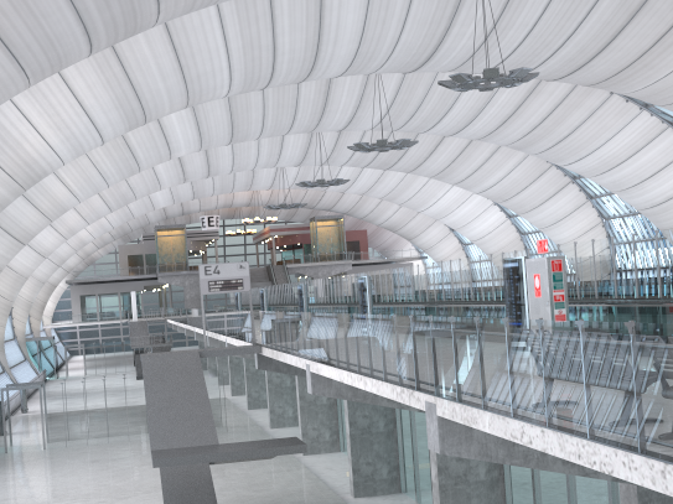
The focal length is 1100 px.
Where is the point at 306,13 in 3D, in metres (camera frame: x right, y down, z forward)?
(-1.22, -9.80, 45.44)

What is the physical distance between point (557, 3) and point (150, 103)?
18.0 meters

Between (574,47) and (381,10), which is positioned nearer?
(381,10)

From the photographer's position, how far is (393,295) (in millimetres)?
42098

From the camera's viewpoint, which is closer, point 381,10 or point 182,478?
point 182,478

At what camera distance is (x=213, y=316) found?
49.2 m

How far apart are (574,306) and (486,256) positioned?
9695 mm

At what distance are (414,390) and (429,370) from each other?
975 mm

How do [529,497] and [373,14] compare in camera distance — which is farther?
[373,14]

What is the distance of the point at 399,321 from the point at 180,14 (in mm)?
20053

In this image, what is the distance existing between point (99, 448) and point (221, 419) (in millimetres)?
6091

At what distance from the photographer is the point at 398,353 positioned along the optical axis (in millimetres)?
16232

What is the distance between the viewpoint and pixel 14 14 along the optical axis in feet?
90.5

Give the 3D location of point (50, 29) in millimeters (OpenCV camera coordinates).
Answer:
(-7493, -5829, 28936)

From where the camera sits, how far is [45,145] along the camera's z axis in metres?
46.2

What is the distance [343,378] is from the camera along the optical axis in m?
20.5

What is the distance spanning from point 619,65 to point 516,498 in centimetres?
3274

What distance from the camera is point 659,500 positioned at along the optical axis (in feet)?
49.2

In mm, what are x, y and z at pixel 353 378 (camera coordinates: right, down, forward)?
(311, 2268, 19633)

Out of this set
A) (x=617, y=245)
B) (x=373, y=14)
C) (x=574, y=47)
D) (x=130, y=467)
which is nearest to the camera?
(x=617, y=245)

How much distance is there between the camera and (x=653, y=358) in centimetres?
838

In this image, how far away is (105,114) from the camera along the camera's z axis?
153 ft

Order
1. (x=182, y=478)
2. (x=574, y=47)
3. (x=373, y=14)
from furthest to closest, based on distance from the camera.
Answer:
(x=574, y=47) → (x=373, y=14) → (x=182, y=478)
